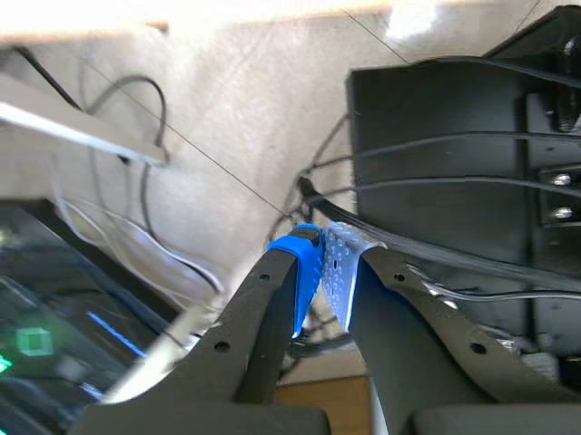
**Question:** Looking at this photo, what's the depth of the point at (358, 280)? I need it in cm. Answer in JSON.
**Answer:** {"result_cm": 10.1}

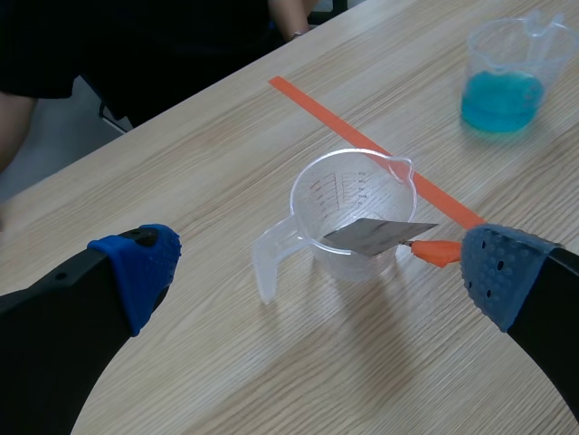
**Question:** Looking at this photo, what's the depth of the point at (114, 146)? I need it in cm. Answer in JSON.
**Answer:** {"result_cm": 49.5}

